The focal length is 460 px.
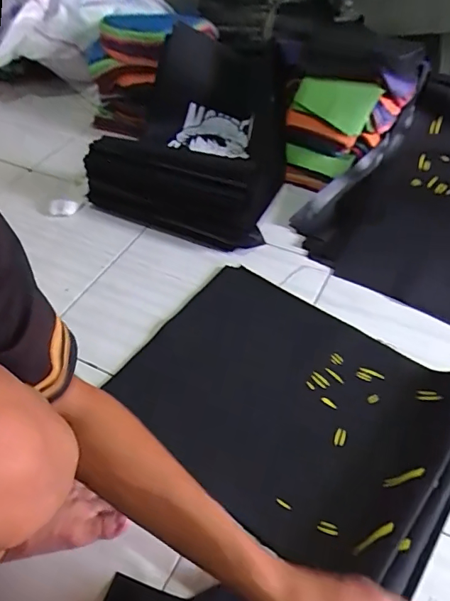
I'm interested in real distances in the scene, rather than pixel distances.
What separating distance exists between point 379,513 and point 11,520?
1.477 feet

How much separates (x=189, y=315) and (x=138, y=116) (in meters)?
0.582

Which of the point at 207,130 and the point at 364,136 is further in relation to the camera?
the point at 207,130

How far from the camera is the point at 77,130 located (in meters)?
1.223

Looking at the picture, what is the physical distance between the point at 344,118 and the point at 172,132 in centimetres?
40.3

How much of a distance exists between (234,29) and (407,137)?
20.64 inches

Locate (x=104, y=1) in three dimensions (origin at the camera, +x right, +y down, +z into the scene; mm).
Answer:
(-314, -782, 1203)

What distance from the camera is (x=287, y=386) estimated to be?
0.719 meters

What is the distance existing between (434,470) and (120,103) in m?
1.031

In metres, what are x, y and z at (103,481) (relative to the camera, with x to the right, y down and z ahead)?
(-0.112, 0.167, 0.425)

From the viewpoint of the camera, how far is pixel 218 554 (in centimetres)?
37.8

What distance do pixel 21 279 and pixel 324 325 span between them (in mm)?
550

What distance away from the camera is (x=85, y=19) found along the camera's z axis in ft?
3.994

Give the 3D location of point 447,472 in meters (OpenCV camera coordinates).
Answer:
(0.275, 0.212, 0.569)

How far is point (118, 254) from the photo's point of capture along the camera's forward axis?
35.95 inches

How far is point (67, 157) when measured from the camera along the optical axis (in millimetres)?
1178

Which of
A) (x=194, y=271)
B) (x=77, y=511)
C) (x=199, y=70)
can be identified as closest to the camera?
(x=77, y=511)

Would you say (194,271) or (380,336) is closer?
(380,336)

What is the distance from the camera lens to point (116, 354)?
29.92 inches

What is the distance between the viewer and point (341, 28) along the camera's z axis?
1.063 metres

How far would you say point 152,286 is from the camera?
855mm

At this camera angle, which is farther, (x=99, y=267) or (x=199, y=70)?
(x=199, y=70)

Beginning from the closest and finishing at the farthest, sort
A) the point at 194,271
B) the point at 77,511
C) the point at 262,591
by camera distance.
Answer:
the point at 262,591, the point at 77,511, the point at 194,271
